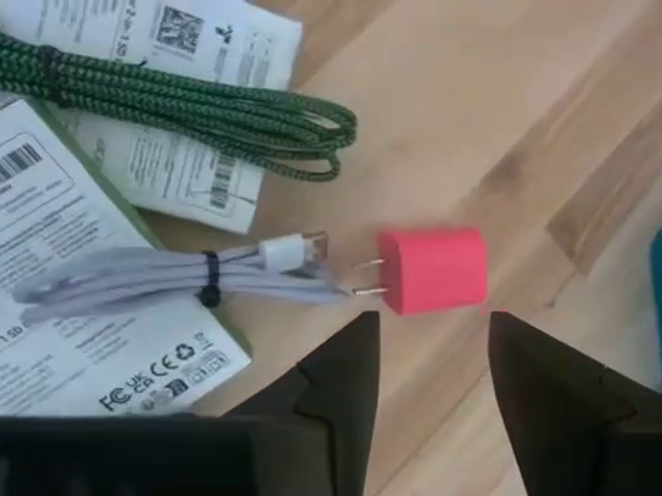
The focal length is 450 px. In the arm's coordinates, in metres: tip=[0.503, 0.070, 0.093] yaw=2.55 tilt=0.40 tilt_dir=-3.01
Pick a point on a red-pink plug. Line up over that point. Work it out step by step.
Red-pink plug: at (430, 269)
Spot straight below the gripper: (349, 270)
Error right in the image ≈ 0.026 m
Error up in the image ≈ 0.004 m
Image right, in the arm's axes = (cos(yaw), sin(yaw)) = (cos(2.55), sin(2.55)) = (-0.830, 0.558)
Image up, in the arm's axes = (-sin(yaw), cos(yaw)) = (-0.558, -0.830)
Move = error right × image right + error up × image up = 0.026 × (-0.830, 0.558) + 0.004 × (-0.558, -0.830) = (-0.024, 0.011) m
Goal = tip + move = (0.503, 0.070) + (-0.024, 0.011) = (0.479, 0.081) m
Distance to move = √((-0.024)² + 0.011²) = 0.026 m
Lined up to begin with (within 0.02 m)? 0.026 ≥ 0.02, so no
